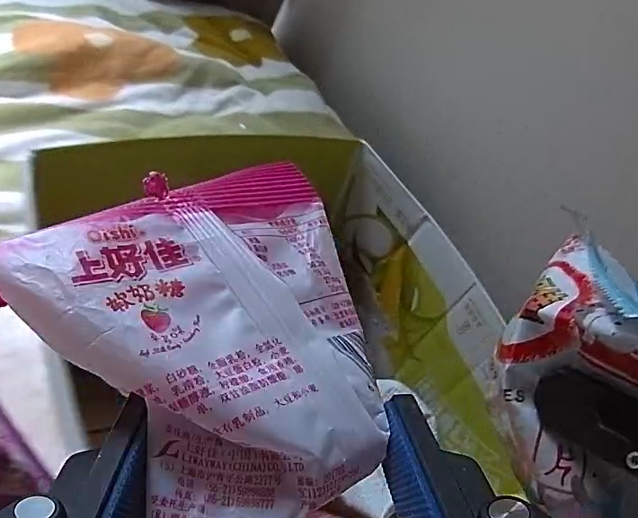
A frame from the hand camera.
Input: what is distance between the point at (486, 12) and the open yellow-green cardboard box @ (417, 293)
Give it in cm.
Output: ~74.6 centimeters
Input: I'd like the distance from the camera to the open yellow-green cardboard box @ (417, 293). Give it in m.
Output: ~0.382 meters
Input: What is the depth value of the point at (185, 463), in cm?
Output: ~9.4 centimeters
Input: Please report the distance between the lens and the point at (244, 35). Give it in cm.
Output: ~116.4 centimeters
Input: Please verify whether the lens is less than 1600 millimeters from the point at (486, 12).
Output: yes
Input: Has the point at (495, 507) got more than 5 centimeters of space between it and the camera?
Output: yes
